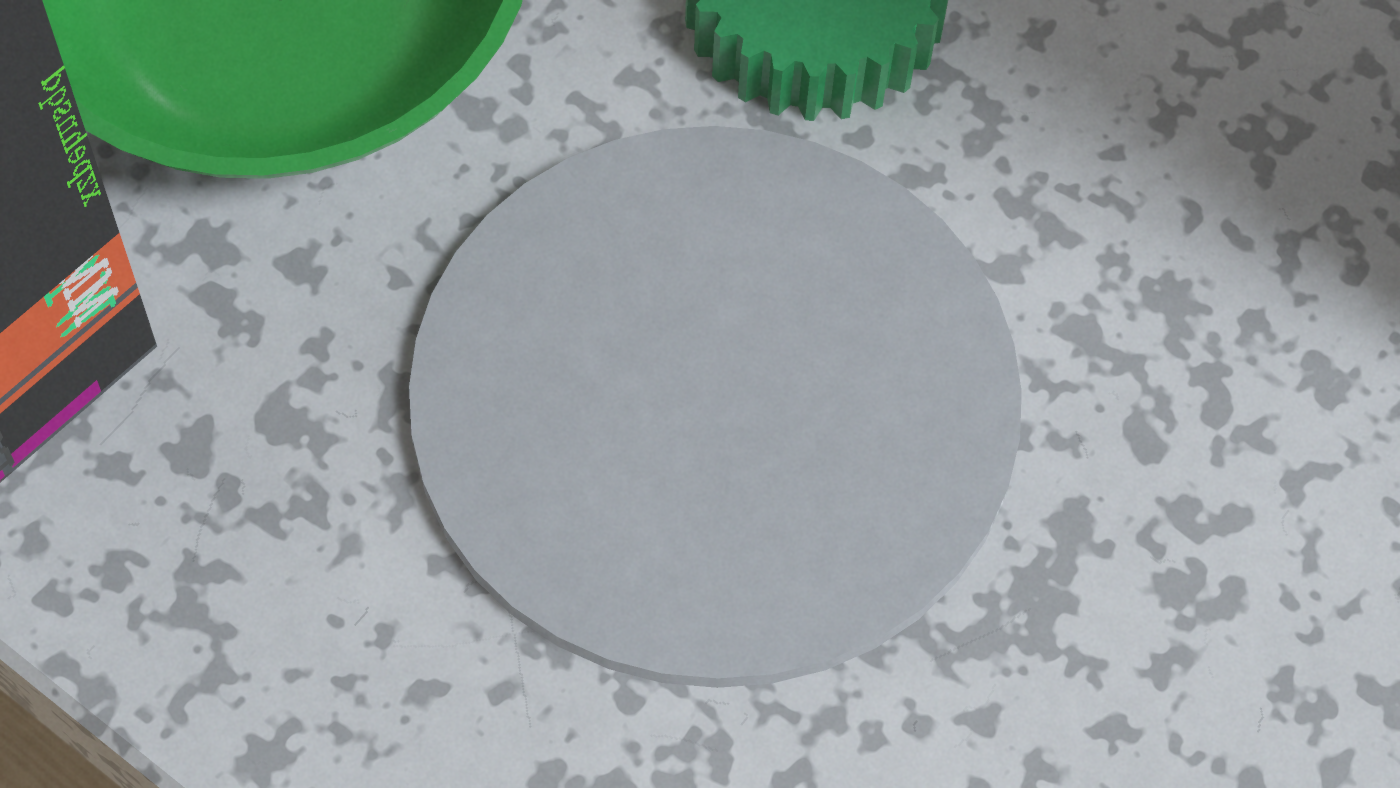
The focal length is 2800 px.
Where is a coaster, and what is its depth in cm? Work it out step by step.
Position in the image: (715, 406)
Edges: (410, 379), (1019, 433)
Size in pixels = √((1019 − 410)² + (433 − 379)²) = 611 px
True size ≈ 9.3 cm
Depth = focal length × true size / size in pixels = 2800 × 9.3 / 611 = 42.6 cm
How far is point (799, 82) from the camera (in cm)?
44.8
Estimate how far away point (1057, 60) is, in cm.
46.0
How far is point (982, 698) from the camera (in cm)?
41.1
